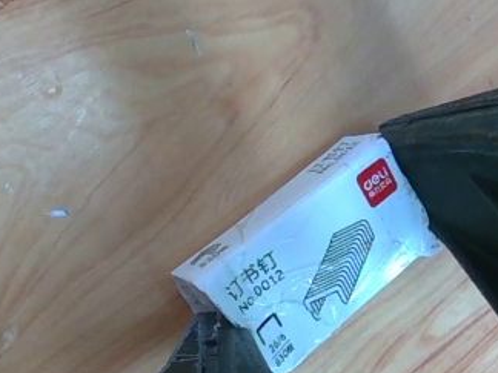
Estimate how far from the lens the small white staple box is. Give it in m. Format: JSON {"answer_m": 0.141}
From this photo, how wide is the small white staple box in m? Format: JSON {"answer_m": 0.032}
